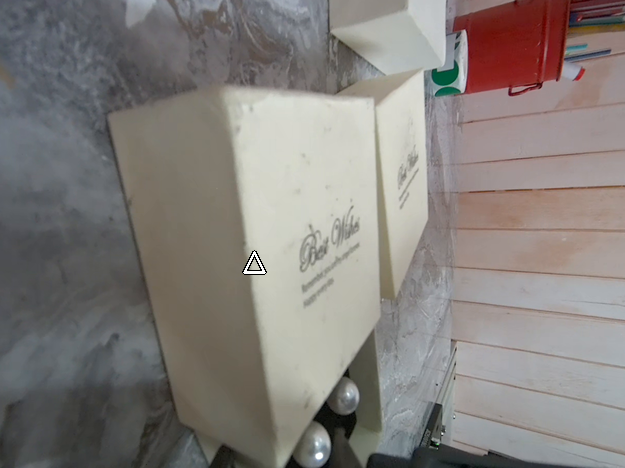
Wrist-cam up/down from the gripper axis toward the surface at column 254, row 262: up
